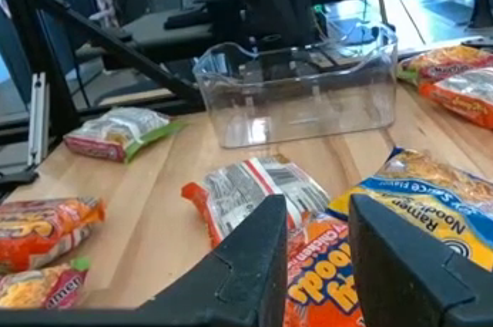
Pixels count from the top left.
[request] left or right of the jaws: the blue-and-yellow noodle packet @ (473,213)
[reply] right
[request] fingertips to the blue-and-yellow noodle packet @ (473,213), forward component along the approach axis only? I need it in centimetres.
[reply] 20.1 centimetres
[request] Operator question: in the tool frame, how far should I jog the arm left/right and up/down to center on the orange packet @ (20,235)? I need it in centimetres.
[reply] left 23.0 centimetres, down 16.3 centimetres
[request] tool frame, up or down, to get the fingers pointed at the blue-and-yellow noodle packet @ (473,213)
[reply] down
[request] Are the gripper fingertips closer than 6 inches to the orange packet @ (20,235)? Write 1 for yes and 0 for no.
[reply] 0
